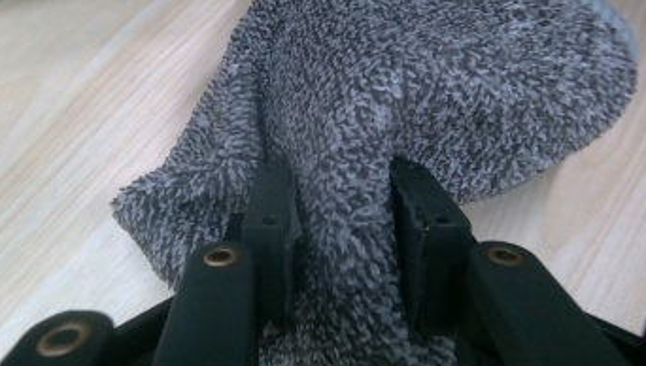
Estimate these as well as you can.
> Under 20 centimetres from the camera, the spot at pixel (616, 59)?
yes
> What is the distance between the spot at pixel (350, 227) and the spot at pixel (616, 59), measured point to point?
7.4 centimetres
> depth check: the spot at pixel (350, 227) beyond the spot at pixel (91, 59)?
no
